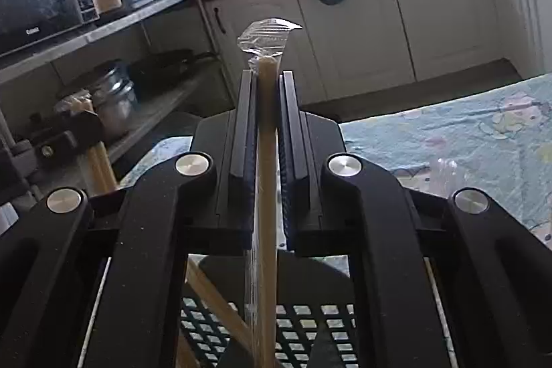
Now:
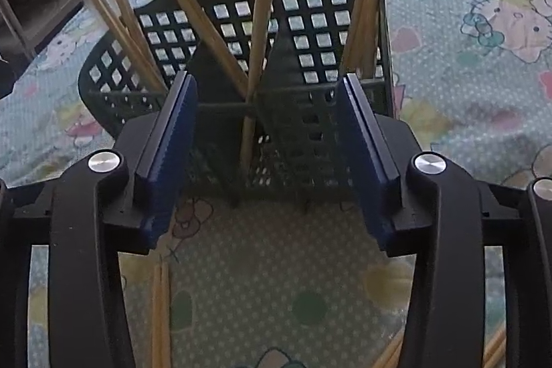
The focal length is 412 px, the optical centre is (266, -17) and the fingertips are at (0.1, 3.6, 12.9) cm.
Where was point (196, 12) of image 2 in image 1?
[225, 309]
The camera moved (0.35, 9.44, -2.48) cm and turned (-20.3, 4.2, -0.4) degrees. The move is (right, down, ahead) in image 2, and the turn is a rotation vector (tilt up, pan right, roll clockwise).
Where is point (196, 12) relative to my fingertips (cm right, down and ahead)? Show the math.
Match in image 1: (225, 309)
Lens distortion: too large to triangulate
Estimated depth: about 24.8 cm
Right of the camera = (x - centre x) * depth / focal length = (196 - 266) * 24.8 / 412 = -4.2 cm
Down from the camera = (y - centre y) * depth / focal length = (12 - (-17)) * 24.8 / 412 = 1.7 cm
From the fingertips = (right, down, depth) - fingertips = (-4.2, 1.7, 24.8) - (0.1, 3.6, 12.9) = (-4.3, -1.9, 11.9) cm
Would the fingertips close on that exact spot? no
